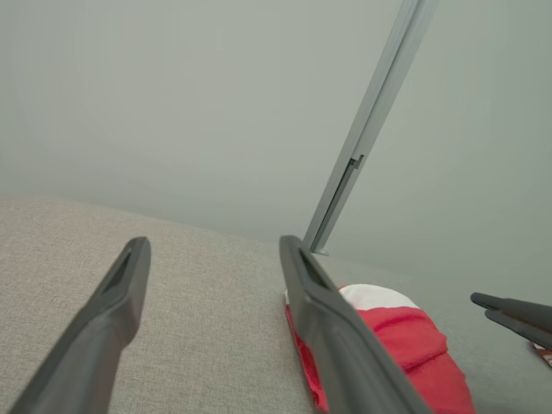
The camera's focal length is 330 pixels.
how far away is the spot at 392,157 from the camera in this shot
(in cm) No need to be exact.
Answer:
Around 82 centimetres.
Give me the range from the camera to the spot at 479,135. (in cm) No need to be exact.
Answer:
83 centimetres.
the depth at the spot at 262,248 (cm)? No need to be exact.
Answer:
Maybe 51 centimetres.
